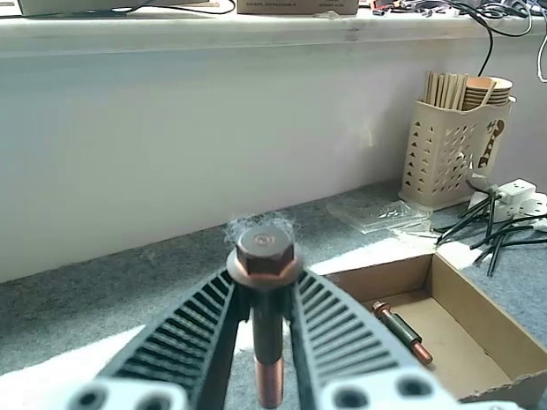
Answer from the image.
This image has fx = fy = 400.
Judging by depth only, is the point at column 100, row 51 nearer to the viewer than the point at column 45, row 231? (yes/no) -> yes
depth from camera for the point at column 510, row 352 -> 13.5 in
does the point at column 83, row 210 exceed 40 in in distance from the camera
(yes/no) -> no
